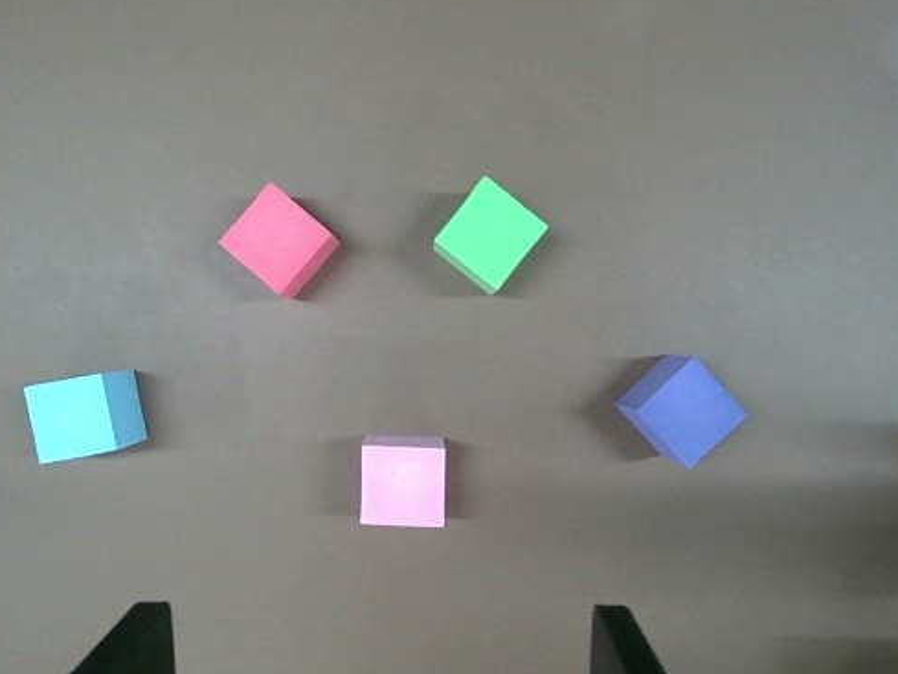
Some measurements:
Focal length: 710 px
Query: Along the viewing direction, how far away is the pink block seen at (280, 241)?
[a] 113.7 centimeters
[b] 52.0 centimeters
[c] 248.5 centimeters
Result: [b]
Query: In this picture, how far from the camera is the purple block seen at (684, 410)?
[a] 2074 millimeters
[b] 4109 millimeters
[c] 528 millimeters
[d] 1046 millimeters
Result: [c]
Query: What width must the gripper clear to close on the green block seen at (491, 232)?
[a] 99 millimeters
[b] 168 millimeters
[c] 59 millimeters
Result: [c]
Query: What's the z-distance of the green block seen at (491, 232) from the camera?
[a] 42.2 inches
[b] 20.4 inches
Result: [b]
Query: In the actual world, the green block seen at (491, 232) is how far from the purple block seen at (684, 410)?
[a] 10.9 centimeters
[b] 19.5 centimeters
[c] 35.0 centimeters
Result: [b]
